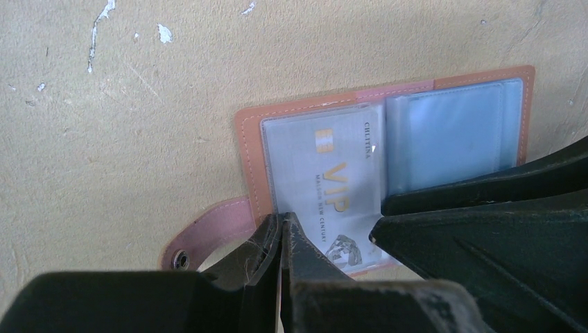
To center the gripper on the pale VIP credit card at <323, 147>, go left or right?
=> right
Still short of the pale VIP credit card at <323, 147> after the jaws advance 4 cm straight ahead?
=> no
